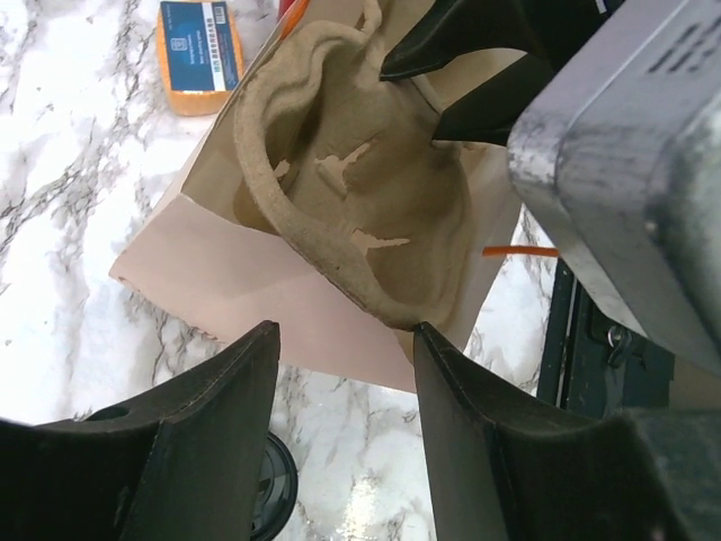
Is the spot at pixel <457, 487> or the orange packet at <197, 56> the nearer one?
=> spot at pixel <457, 487>
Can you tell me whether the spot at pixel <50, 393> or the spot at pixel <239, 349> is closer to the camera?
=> spot at pixel <239, 349>
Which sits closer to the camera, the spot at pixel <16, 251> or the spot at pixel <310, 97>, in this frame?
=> spot at pixel <310, 97>
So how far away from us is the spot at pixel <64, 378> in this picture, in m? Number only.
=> 0.341
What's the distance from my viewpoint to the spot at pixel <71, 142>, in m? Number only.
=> 0.390
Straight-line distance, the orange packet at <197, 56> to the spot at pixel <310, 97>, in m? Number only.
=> 0.329
